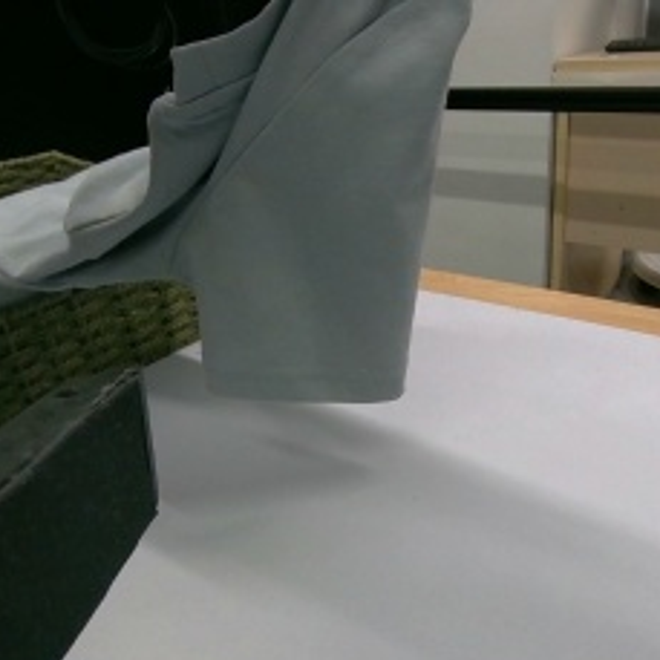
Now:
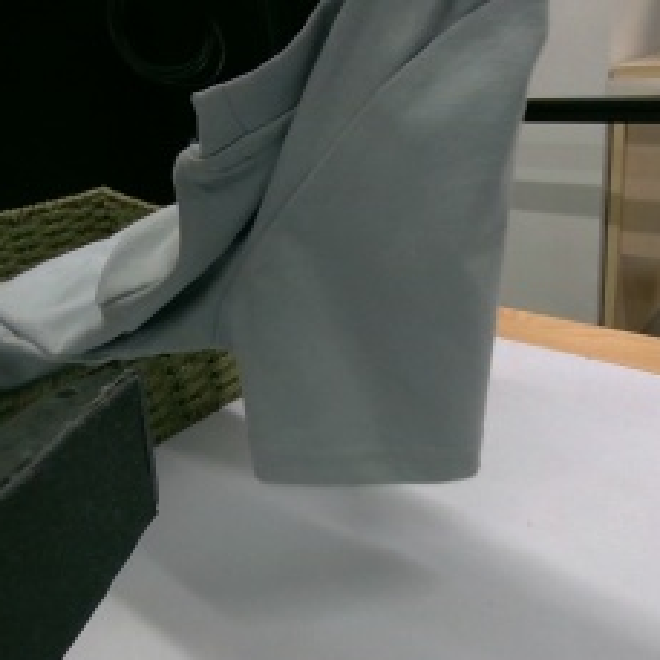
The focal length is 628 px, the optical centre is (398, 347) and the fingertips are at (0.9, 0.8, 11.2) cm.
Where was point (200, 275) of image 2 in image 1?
[163, 211]
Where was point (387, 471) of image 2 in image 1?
[325, 390]
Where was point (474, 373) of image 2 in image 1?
[402, 305]
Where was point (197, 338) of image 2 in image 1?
[156, 269]
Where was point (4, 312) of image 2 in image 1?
out of view
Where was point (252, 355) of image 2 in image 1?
[208, 283]
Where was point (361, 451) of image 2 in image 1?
[303, 371]
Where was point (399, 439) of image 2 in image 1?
[336, 362]
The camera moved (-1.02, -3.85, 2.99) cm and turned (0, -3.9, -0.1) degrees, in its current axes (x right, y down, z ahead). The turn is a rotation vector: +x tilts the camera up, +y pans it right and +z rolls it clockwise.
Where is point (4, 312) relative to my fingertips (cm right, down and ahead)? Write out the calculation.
Same point in image 1: out of view, so can't triangulate
Depth by eye ≈ 29.4 cm
Right of the camera ≈ -18.6 cm
Down from the camera ≈ -1.6 cm
Offset = (right, down, depth) - fingertips = (-18.6, -1.6, 29.4) - (0.9, 0.8, 11.2) = (-19.5, -2.4, 18.2) cm
Would the fingertips close on that exact spot? no
